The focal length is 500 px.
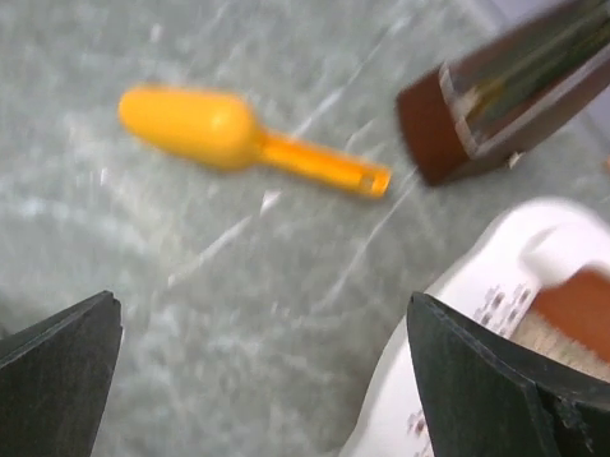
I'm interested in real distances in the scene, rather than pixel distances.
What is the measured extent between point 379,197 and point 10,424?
0.388 meters

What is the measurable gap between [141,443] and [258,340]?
0.382 ft

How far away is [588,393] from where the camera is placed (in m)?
0.077

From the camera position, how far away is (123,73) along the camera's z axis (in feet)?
1.379

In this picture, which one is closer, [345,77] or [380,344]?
[380,344]

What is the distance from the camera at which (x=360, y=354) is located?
416 millimetres

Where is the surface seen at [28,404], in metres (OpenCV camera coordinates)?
(-0.053, 0.034, 0.092)

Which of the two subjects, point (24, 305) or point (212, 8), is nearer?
point (24, 305)

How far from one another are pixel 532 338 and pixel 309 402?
0.656ft

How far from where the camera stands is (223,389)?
38.6 cm

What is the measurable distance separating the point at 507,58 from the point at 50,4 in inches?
14.62

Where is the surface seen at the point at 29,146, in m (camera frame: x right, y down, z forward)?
(-0.220, -0.066, 0.390)

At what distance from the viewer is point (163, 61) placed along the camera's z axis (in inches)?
16.97

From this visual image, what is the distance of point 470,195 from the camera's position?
0.471 meters

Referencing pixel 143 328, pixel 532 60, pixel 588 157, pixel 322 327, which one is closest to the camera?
pixel 532 60

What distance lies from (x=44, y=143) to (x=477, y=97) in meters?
0.344

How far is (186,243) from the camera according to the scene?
0.403 metres

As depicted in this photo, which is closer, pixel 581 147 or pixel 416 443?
pixel 416 443

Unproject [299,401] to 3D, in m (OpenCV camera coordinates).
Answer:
(-0.005, 0.138, 0.397)

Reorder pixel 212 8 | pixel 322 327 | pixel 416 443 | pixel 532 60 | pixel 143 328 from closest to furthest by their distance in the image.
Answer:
pixel 416 443, pixel 532 60, pixel 143 328, pixel 322 327, pixel 212 8

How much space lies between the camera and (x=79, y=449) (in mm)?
115

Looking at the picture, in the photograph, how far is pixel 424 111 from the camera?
1.414ft

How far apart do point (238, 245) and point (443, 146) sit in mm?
188
